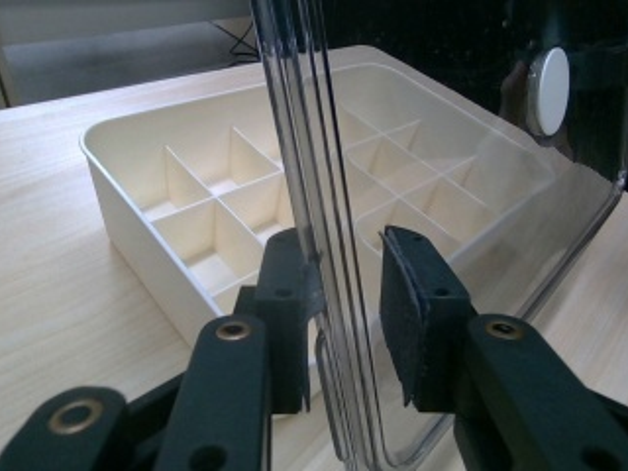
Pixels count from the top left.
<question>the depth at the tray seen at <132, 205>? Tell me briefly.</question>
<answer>Looks like 21.2 centimetres.</answer>
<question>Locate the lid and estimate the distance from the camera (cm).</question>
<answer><320, 146>, 7.8 centimetres</answer>
